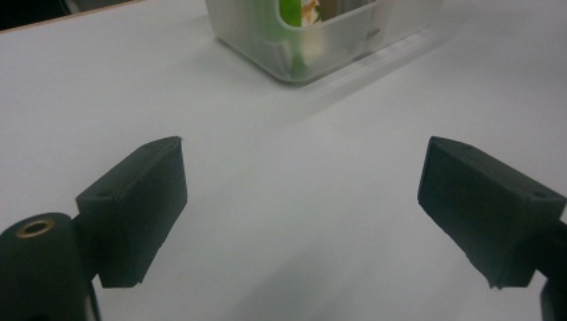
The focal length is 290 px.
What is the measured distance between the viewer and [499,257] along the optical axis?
71mm

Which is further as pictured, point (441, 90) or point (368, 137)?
point (441, 90)

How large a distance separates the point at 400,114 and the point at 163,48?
22.5 centimetres

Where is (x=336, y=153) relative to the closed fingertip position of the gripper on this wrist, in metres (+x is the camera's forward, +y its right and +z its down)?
(0.076, 0.024, -0.007)

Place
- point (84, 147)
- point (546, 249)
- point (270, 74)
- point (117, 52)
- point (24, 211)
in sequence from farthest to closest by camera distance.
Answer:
point (117, 52), point (270, 74), point (84, 147), point (24, 211), point (546, 249)

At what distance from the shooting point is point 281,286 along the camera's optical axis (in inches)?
5.13

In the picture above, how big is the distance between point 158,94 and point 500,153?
250 millimetres

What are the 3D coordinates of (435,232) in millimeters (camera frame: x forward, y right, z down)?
(150, 79, 37)

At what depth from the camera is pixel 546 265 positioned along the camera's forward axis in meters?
0.064

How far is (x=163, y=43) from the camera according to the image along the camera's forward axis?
288 mm

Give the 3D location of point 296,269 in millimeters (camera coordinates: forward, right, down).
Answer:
(136, 6, 51)

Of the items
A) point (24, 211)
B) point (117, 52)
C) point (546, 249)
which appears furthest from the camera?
point (117, 52)

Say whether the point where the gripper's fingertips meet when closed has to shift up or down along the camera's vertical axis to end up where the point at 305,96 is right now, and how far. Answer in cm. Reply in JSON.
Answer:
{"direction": "up", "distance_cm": 5.2}

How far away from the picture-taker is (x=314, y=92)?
9.15 inches

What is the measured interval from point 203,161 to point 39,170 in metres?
0.099

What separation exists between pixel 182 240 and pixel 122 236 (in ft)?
0.277

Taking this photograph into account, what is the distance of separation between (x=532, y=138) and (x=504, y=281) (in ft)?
0.595

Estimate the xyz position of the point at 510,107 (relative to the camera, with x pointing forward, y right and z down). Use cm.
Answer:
(22.3, 17.6, -4.1)

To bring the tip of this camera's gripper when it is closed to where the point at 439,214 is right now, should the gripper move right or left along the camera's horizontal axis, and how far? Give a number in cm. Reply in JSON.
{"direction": "right", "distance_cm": 3.9}

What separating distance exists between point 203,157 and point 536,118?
244 mm

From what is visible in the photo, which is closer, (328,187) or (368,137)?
(328,187)

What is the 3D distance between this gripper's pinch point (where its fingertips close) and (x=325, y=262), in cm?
5.5

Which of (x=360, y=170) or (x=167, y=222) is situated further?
(x=360, y=170)

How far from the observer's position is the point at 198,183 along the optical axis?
0.557 feet

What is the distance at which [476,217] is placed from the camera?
7.7 cm

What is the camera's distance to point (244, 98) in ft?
0.744

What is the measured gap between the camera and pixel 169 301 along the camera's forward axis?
12.5 cm
